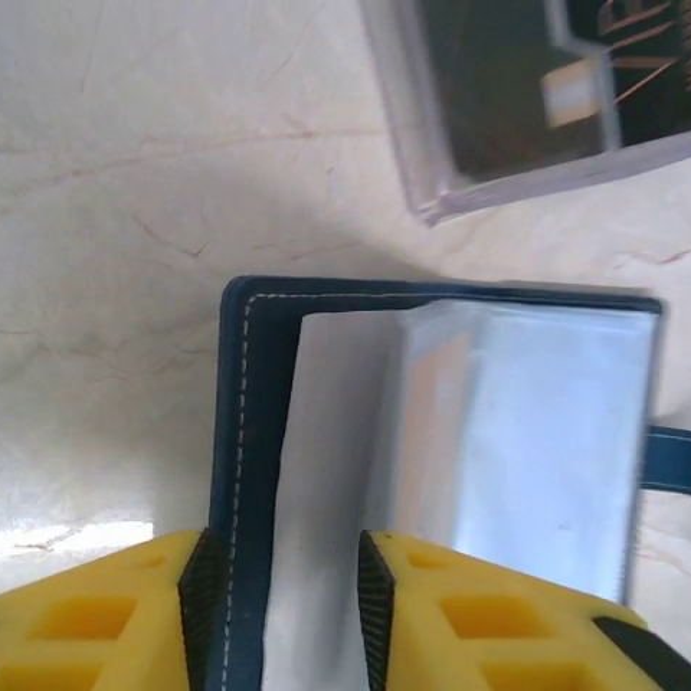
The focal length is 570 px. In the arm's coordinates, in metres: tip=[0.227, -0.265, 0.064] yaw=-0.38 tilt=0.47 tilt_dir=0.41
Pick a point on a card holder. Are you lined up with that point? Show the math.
Card holder: pixel (264, 308)
Where the gripper would land: (245, 504)
Error right in the picture ~ 0.006 m
Error up in the picture ~ 0.040 m
Picture right, in the arm's axes = (cos(yaw), sin(yaw)) = (cos(-0.38), sin(-0.38)) = (0.929, -0.371)
Picture up, in the arm's axes = (-sin(yaw), cos(yaw)) = (0.371, 0.929)
Move = error right * picture right + error up * picture up = 0.006 * (0.929, -0.371) + 0.040 * (0.371, 0.929) = (0.020, 0.035) m
Target = tip + move = (0.227, -0.265) + (0.020, 0.035) = (0.247, -0.230) m
Distance to move = sqrt(0.020**2 + 0.035**2) = 0.040 m
Lined up (within 0.02 m)? 0.040 >= 0.02, so no
